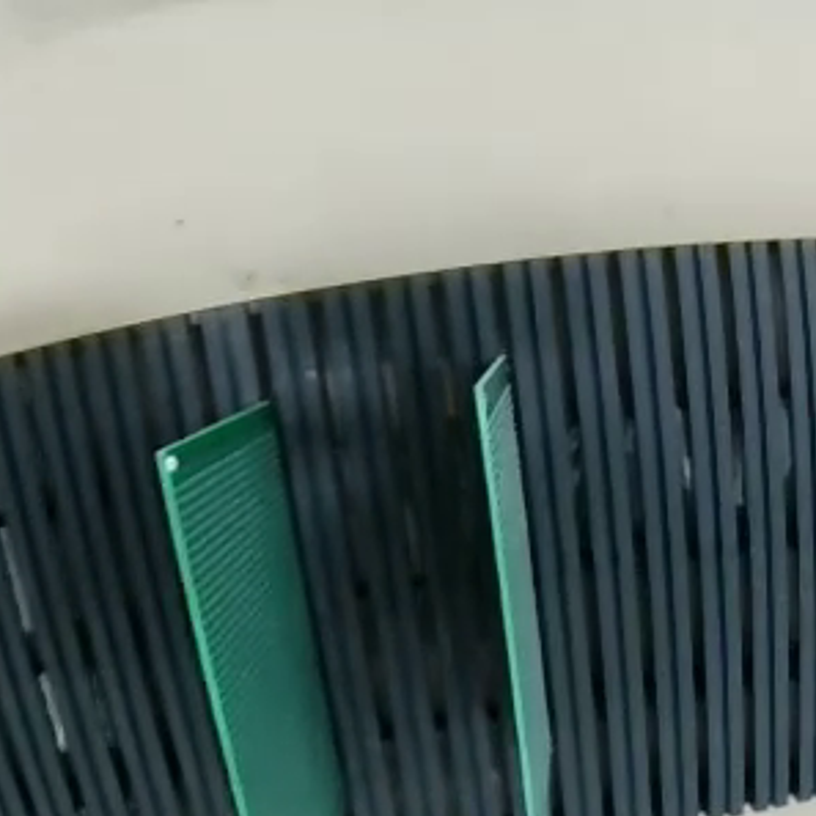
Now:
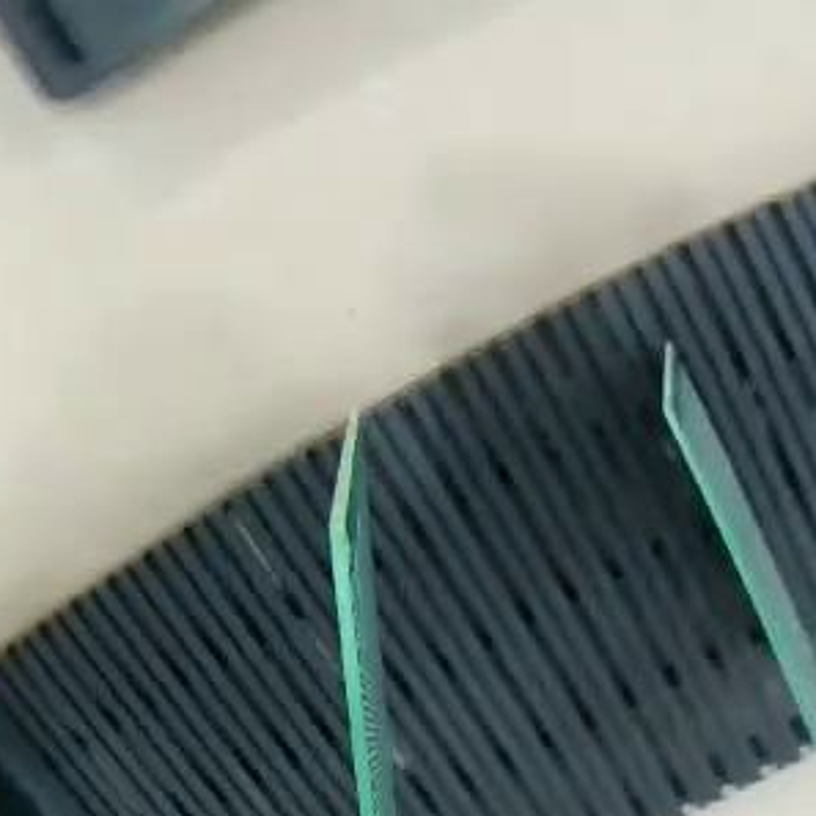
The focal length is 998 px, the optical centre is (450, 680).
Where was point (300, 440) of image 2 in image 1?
[70, 335]
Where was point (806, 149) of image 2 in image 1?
[724, 217]
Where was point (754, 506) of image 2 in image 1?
[535, 566]
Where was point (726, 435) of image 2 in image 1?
[531, 478]
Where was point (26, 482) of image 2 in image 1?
out of view
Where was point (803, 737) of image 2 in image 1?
out of view
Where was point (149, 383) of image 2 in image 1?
out of view
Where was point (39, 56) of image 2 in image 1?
out of view
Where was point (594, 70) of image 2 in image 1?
[534, 57]
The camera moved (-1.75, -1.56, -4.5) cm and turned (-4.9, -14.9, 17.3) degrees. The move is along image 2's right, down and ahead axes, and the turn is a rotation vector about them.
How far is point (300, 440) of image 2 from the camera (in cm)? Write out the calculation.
In image 1: (70, 335)
Lens distortion: too large to triangulate
Depth ≈ 31.5 cm
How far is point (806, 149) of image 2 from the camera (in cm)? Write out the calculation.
In image 1: (724, 217)
Lens distortion: too large to triangulate
Depth ≈ 27.2 cm
